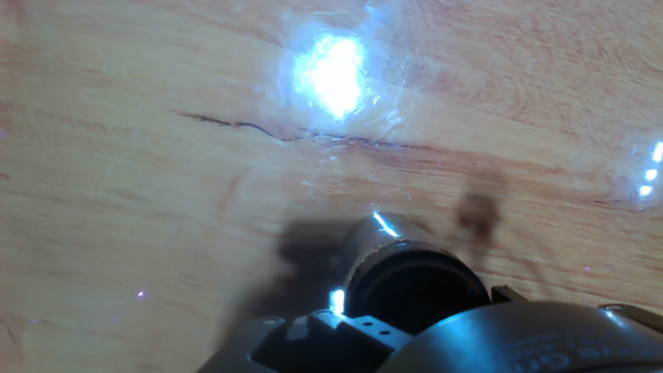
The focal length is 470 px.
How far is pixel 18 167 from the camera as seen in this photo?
0.981 feet

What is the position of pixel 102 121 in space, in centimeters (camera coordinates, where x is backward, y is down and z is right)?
(-29.9, -4.2, -15.0)

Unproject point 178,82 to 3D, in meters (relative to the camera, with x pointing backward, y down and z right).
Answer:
(-0.298, -0.067, -0.101)

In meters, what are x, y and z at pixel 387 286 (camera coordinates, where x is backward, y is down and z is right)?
(-0.192, 0.040, 0.020)

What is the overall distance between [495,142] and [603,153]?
0.073 metres

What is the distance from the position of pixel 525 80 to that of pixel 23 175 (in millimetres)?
329

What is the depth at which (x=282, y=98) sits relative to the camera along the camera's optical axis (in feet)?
0.989

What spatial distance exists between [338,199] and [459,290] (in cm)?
13.2

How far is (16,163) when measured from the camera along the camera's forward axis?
0.299 m

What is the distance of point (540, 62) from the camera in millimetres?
306

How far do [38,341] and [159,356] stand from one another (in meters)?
0.079

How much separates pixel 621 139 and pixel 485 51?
0.355 ft

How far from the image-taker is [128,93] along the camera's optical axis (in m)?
0.298

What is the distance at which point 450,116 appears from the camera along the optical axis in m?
0.306

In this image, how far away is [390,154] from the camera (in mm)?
307

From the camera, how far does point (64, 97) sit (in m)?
0.297

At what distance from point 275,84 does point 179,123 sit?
6.6 cm

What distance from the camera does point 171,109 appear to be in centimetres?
29.9
